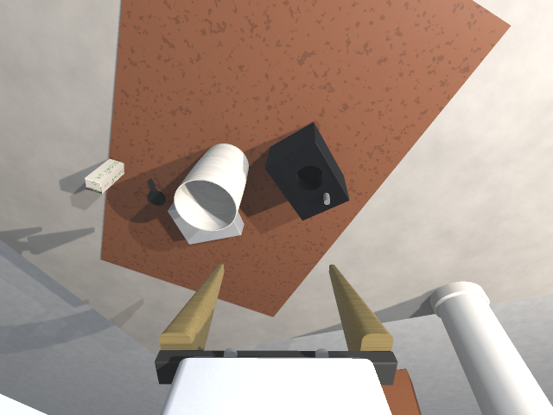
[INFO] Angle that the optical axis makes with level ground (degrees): 54 degrees
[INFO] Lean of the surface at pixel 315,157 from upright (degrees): 90 degrees
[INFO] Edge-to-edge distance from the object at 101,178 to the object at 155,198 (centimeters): 4 centimeters
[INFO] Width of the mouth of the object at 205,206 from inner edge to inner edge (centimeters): 7 centimeters
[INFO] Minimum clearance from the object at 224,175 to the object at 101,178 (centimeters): 12 centimeters
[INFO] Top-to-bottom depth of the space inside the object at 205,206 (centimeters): 10 centimeters
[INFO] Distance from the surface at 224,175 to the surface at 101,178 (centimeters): 18 centimeters
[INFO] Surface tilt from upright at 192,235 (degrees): 90 degrees
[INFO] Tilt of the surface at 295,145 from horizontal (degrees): 90 degrees
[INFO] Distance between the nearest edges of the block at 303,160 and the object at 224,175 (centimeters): 3 centimeters
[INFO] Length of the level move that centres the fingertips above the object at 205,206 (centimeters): 10 centimeters
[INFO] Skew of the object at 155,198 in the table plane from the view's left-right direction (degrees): 89 degrees
